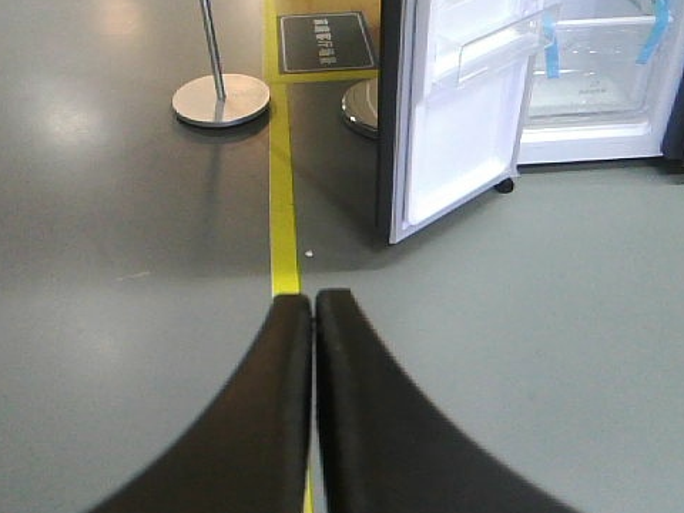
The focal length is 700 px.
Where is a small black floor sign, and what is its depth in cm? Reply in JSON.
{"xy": [329, 42], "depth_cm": 229.1}
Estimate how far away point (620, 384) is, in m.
1.16
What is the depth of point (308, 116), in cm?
191.1
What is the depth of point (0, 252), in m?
1.50
